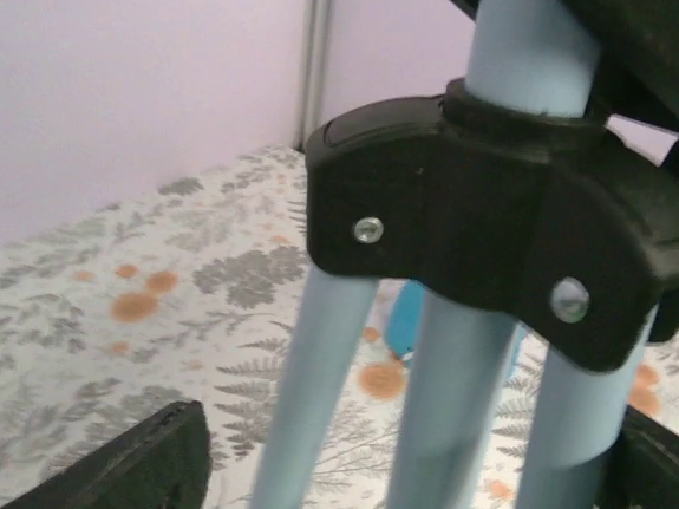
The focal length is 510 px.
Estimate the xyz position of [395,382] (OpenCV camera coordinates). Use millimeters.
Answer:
(50, 113, 455)

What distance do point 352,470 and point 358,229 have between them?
1.101 feet

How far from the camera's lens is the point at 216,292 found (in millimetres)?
522

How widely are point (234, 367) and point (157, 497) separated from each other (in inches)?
14.81

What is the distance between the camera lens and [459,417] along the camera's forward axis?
0.095m

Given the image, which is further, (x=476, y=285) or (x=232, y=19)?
(x=232, y=19)

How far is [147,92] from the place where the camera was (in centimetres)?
59.1

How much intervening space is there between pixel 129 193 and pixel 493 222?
0.627 meters

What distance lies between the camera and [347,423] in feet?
1.363

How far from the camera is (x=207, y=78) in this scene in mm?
648

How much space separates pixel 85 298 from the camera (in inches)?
19.55

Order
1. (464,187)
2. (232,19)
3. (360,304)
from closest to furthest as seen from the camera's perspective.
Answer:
(464,187) < (360,304) < (232,19)

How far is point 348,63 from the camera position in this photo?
29.38 inches

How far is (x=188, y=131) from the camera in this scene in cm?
66.4

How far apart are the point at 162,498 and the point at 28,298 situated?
47.8cm

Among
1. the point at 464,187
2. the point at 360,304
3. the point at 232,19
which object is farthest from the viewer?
the point at 232,19

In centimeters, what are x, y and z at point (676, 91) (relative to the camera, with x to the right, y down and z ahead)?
(4.3, -2.1, 6.1)

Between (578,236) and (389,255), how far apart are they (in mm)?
34

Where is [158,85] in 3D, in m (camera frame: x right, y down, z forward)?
(-0.204, -0.192, 0.599)

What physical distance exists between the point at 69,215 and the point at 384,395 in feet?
1.311

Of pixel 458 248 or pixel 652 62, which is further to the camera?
pixel 458 248

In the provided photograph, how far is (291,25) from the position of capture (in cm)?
71.7

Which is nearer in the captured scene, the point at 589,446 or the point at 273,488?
the point at 589,446
